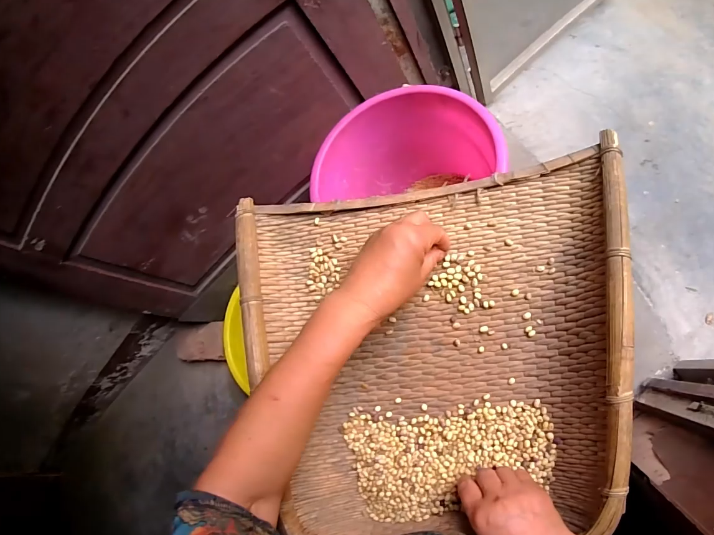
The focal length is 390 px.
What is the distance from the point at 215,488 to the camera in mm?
268

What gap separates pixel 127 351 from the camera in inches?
44.85

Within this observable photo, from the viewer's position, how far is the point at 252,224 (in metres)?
0.455

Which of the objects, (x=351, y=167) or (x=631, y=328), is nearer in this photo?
(x=631, y=328)

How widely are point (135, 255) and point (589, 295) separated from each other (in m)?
0.820

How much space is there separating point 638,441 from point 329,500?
0.485m

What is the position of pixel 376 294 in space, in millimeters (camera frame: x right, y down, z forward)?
(17, 24, 335)

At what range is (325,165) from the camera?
2.362 feet

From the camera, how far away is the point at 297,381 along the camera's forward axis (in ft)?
1.005

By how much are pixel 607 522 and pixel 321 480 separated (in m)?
0.307

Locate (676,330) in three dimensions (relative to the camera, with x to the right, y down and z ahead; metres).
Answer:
(0.709, 0.133, 0.630)

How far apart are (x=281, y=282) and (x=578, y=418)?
35.9cm

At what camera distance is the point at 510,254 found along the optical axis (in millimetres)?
390

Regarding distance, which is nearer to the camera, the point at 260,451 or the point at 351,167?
the point at 260,451

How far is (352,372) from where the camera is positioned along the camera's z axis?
43.6cm

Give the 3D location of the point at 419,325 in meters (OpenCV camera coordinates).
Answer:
(0.068, 0.064, 0.418)

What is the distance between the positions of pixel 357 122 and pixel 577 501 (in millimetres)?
701

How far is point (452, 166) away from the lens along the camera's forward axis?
0.860 metres

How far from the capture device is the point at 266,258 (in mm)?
461

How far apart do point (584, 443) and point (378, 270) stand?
25.6 cm

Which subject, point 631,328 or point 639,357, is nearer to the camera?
point 631,328
